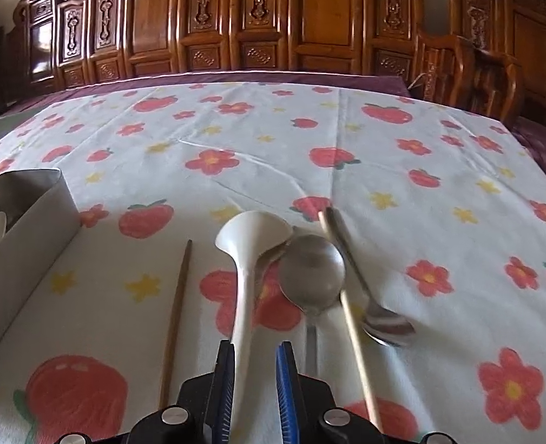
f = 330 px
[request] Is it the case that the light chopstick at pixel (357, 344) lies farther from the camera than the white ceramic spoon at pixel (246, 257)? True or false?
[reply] false
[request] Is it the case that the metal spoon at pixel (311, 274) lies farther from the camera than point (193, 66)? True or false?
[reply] false
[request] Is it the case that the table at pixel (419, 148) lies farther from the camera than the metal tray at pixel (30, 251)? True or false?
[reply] true
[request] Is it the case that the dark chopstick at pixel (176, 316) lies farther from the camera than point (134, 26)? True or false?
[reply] false
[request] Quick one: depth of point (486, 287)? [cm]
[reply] Approximately 20.7 cm.
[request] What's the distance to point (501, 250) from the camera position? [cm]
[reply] Looks like 23.8 cm.
